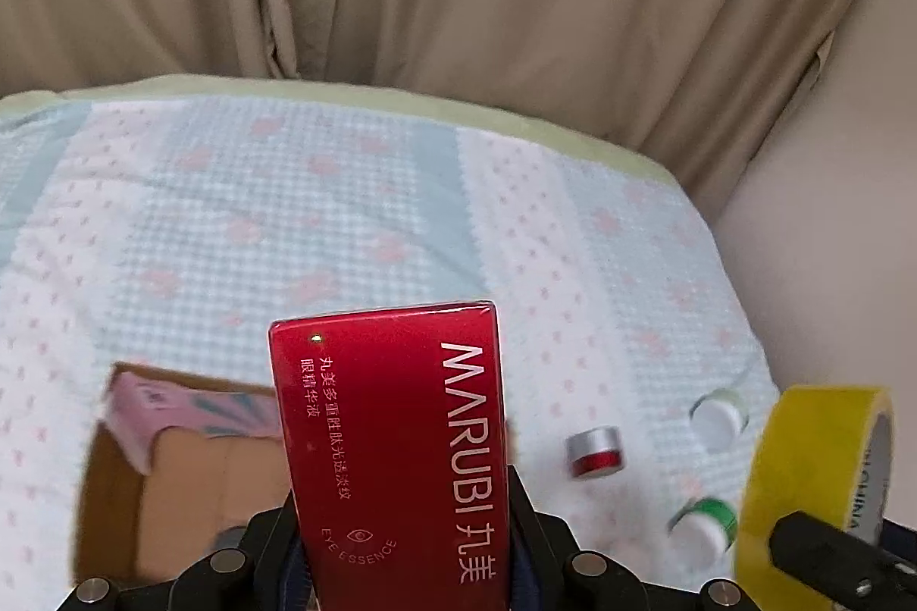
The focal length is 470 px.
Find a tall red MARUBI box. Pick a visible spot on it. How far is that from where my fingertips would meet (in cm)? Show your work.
Where the fingertips would meet: pixel (409, 487), depth ≈ 13.1 cm
Tall red MARUBI box: pixel (391, 402), depth ≈ 8.4 cm
Ahead = object depth - fingertip depth = 8.4 - 13.1 = -4.7 cm
Right of the fingertips ≈ -0.3 cm
Down from the fingertips ≈ -2.8 cm
Distance = √(ahead² + right² + down²) = √((-4.7)² + (-0.3)² + (-2.8)²) = 5.5 cm
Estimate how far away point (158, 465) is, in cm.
38.7
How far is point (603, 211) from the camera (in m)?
0.708
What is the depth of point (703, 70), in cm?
69.5
